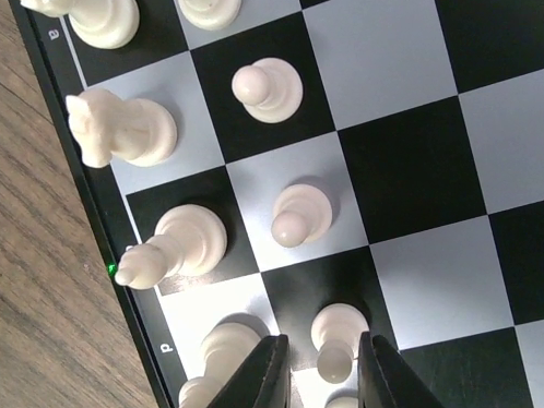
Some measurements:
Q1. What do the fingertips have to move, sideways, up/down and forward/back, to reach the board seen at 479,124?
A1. 1.5 in to the right, 1.8 in up, 1.3 in forward

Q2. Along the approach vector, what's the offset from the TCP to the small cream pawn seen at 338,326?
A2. 0.6 in

